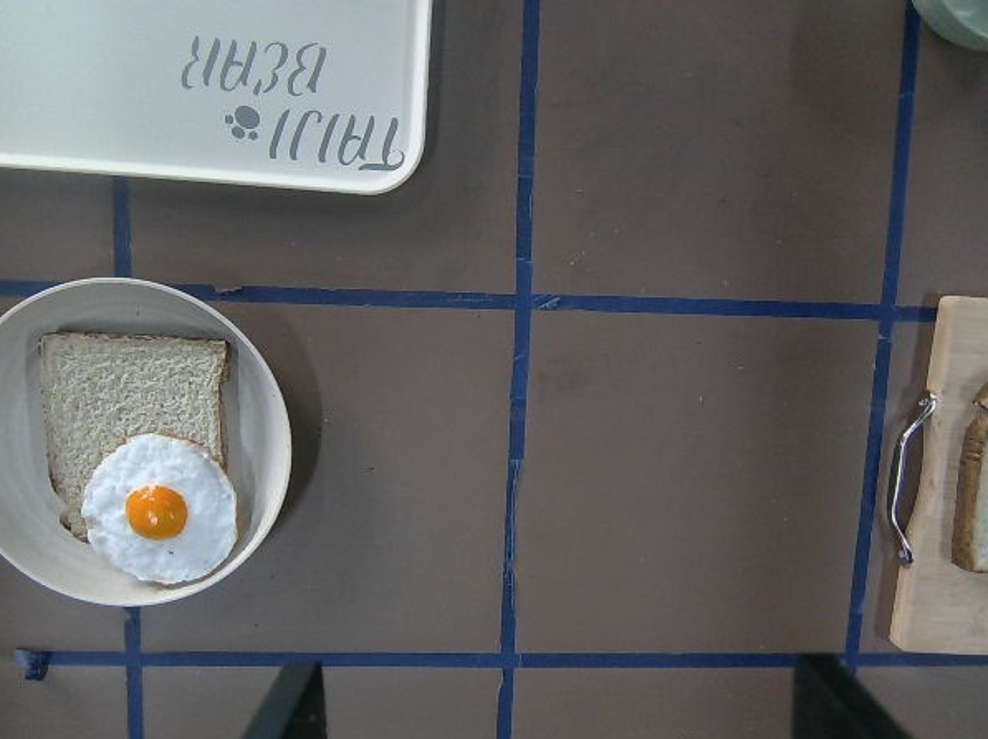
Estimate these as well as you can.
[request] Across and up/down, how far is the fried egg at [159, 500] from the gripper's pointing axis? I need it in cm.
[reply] left 21, then down 4
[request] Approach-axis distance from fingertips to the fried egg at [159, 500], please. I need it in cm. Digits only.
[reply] 29
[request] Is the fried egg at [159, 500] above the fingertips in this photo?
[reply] yes
